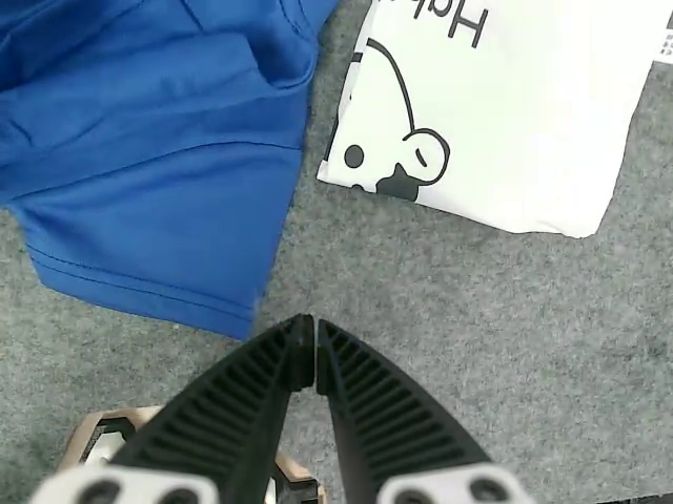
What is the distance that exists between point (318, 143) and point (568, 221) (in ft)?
0.44

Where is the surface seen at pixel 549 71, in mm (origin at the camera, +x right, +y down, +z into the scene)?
(101, -90, 236)

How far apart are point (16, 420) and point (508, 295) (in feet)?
0.89

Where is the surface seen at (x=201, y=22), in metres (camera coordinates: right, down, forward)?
(-0.064, -0.101, 0.209)

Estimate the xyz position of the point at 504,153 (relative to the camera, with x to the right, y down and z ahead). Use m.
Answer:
(0.080, -0.050, 0.240)

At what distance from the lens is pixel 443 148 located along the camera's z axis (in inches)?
9.31

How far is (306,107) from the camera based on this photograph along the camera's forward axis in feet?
0.76

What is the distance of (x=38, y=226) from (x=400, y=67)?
0.18 m

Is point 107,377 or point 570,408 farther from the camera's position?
point 570,408

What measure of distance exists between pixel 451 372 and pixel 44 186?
231 millimetres

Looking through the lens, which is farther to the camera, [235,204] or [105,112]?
[235,204]

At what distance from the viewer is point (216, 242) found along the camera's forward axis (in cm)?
24.2

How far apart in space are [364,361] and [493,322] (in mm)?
181

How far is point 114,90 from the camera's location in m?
0.21

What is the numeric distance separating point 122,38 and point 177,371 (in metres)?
0.16

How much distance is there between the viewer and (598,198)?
0.24 meters

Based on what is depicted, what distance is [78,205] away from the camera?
22.4cm

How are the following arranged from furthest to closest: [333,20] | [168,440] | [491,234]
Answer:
[491,234] → [333,20] → [168,440]

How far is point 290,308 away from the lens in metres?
0.26

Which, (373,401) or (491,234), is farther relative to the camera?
(491,234)

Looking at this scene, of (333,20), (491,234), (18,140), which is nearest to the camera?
(18,140)

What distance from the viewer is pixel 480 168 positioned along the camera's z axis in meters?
0.24

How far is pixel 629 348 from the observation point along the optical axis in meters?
0.29
